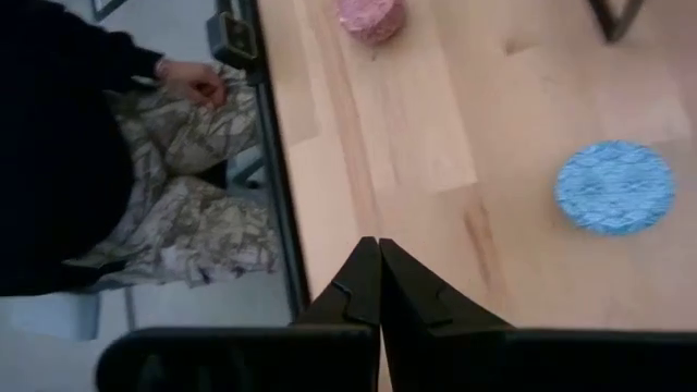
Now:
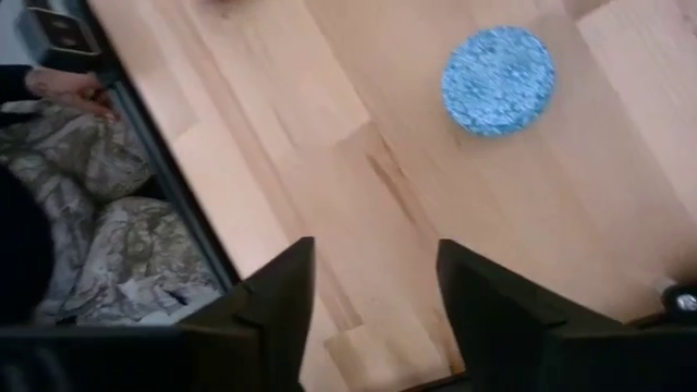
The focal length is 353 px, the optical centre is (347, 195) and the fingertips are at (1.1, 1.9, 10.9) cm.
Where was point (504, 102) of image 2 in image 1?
[617, 207]
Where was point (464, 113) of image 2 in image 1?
[574, 205]
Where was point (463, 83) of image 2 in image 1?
[581, 180]
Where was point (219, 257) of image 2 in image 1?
[294, 250]
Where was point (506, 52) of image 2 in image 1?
[631, 166]
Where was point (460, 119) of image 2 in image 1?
[568, 208]
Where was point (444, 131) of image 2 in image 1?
[546, 214]
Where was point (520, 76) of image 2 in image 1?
[638, 190]
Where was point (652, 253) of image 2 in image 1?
out of view
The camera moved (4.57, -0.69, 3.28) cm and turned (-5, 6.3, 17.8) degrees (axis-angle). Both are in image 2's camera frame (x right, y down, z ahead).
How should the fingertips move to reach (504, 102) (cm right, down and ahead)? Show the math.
In image 1: (617, 207)
Lens distortion: small
Corrected for the turn = (617, 207) rotated by (5, -6.3, -17.8) degrees = (550, 105)
Shift in x = 550 - 504 = 46 px
Pixels from centre = 550 - 347 = 203 px
Depth = (focal length * move right - pixels from centre * move ahead) / shift = (353 * 4.57 - 203 * 3.28) / 46 = (1613.21 - 665.84) / 46 = 947.37 / 46 = 20.6 cm
Right of the camera = (x - centre x) * depth / focal length = (504 - 347) * 20.6 / 353 = 9.2 cm
Down from the camera = (y - centre y) * depth / focal length = (102 - 195) * 20.6 / 353 = -5.4 cm
From the fingertips = (right, down, depth) - fingertips = (9.2, -5.4, 20.6) - (1.1, 1.9, 10.9) = (8.1, -7.3, 9.7) cm
Would closing now pinch that exact spot? no
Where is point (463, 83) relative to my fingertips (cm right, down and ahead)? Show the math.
In image 1: (581, 180)
Lens distortion: small
Corrected for the turn = (581, 180) rotated by (5, -6.3, -17.8) degrees = (513, 89)
Shift in x = 513 - 463 = 50 px
Pixels from centre = 513 - 347 = 166 px
Depth = (focal length * move right - pixels from centre * move ahead) / shift = (353 * 4.57 - 166 * 3.28) / 50 = (1613.21 - 544.48) / 50 = 1068.73 / 50 = 21.4 cm
Right of the camera = (x - centre x) * depth / focal length = (463 - 347) * 21.4 / 353 = 7.0 cm
Down from the camera = (y - centre y) * depth / focal length = (83 - 195) * 21.4 / 353 = -6.8 cm
From the fingertips = (right, down, depth) - fingertips = (7.0, -6.8, 21.4) - (1.1, 1.9, 10.9) = (5.9, -8.7, 10.5) cm
Would closing now pinch that exact spot? no
